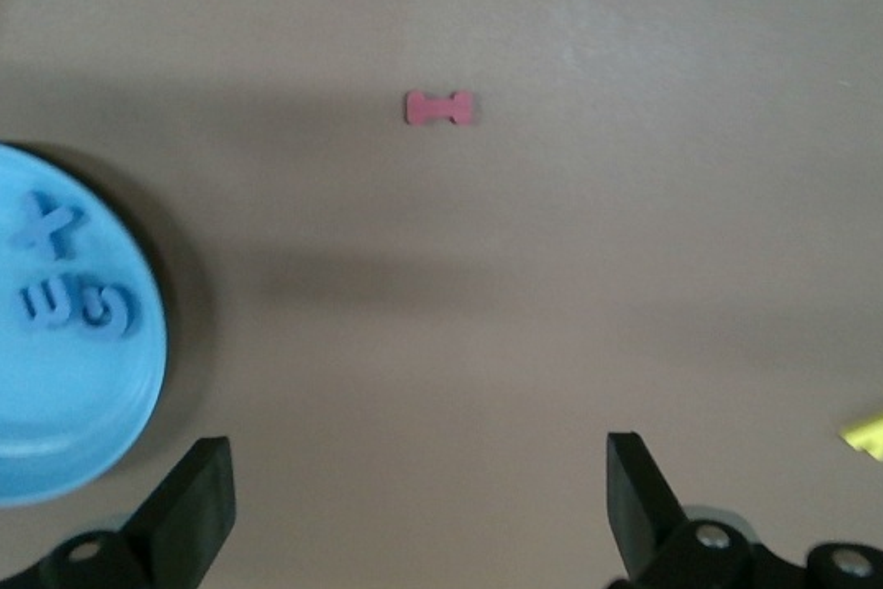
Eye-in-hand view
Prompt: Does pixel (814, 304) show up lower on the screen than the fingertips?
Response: No.

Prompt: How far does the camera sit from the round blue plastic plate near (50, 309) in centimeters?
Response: It's roughly 33.0cm from the lens.

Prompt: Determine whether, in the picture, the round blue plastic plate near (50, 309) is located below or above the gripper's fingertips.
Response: The round blue plastic plate near (50, 309) appears above the gripper's fingertips in the picture.

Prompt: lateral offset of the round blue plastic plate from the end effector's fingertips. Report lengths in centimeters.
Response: From here, 20.4cm left.

